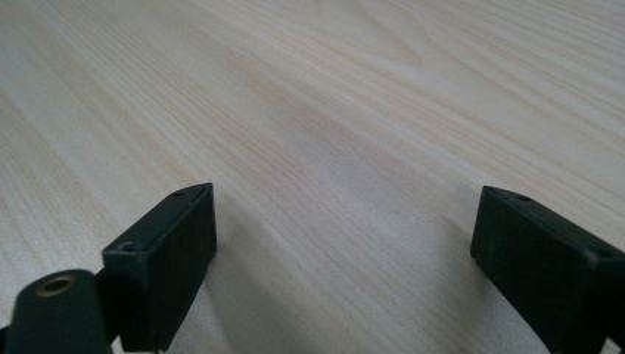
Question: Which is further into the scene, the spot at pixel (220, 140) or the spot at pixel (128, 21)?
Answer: the spot at pixel (128, 21)

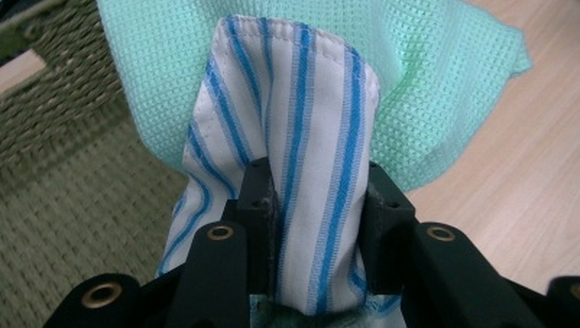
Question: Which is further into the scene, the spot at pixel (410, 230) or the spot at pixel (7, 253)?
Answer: the spot at pixel (7, 253)

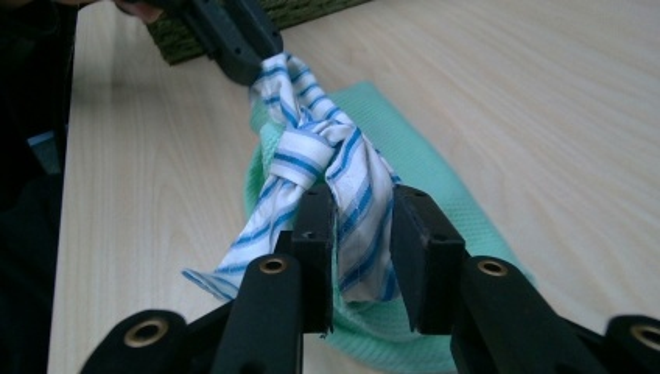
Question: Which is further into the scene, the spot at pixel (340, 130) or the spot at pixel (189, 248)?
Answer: the spot at pixel (189, 248)

